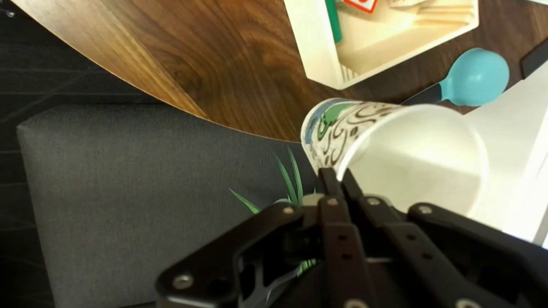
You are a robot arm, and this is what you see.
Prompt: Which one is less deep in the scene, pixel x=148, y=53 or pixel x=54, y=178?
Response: Pixel x=148, y=53

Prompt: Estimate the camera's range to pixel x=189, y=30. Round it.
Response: 0.24m

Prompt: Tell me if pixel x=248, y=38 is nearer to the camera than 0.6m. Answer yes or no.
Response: Yes

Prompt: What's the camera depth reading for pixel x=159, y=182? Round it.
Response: 0.97m

